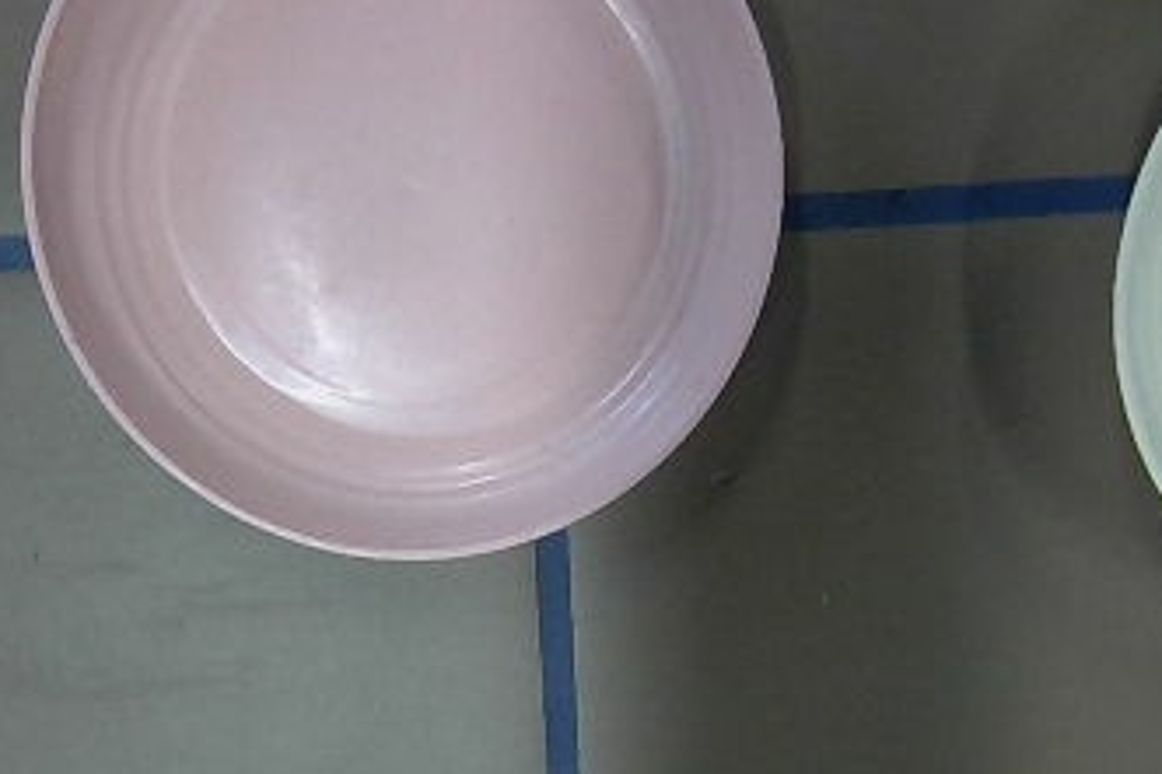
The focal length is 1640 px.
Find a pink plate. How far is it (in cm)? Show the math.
Location: (407, 145)
Endpoints: (26, 164), (782, 164)
Apparent size = 782 - 26 = 756 px
Actual size ~ 20.4 cm
Depth = focal length * actual size / apparent size = 1640 * 20.4 / 756 = 44.3 cm
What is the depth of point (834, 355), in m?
0.47
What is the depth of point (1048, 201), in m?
0.46
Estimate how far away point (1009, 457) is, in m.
0.48
